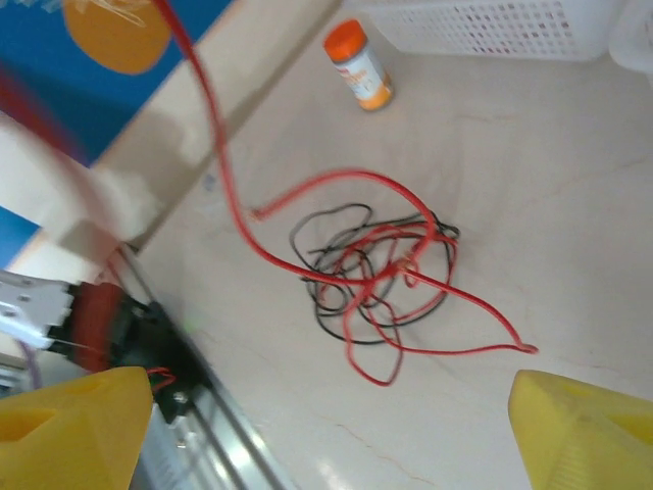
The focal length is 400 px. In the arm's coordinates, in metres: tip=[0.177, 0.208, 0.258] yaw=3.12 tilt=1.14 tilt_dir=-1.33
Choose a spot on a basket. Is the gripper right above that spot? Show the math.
Basket: pixel (543, 30)
Spot straight below the gripper: (511, 473)
Error right in the picture ≈ 0.126 m
Error up in the picture ≈ 0.356 m
Picture right, in the arm's axes = (cos(yaw), sin(yaw)) = (cos(3.12), sin(3.12)) = (-1.000, 0.022)
Picture up, in the arm's axes = (-sin(yaw), cos(yaw)) = (-0.022, -1.000)
Move = error right × picture right + error up × picture up = 0.126 × (-1.000, 0.022) + 0.356 × (-0.022, -1.000) = (-0.134, -0.353) m
Goal = tip + move = (0.177, 0.208) + (-0.134, -0.353) = (0.043, -0.145) m
Distance to move = √((-0.134)² + (-0.353)²) = 0.378 m
Lined up (within 0.02 m)? 0.378 ≥ 0.02, so no
